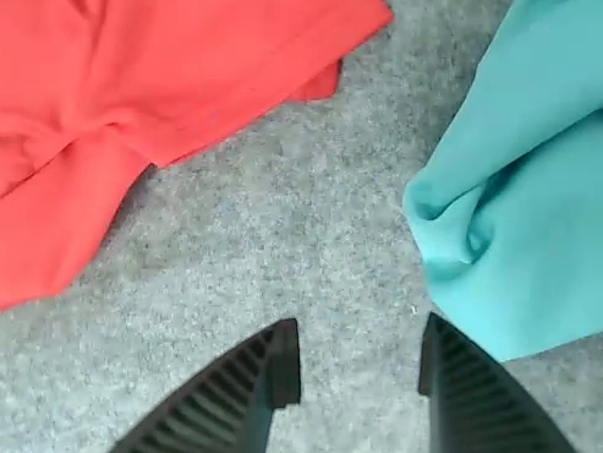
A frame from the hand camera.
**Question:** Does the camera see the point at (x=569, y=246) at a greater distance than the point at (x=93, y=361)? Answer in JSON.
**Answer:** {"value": false}

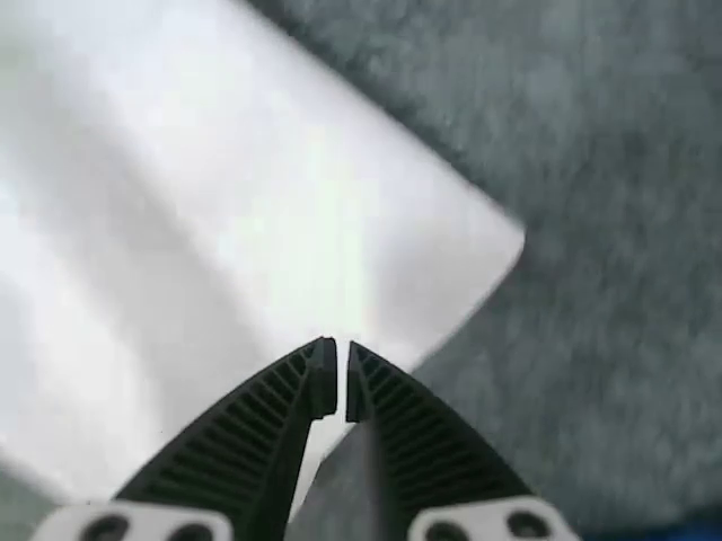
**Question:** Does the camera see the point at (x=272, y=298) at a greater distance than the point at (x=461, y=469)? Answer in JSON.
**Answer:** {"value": true}

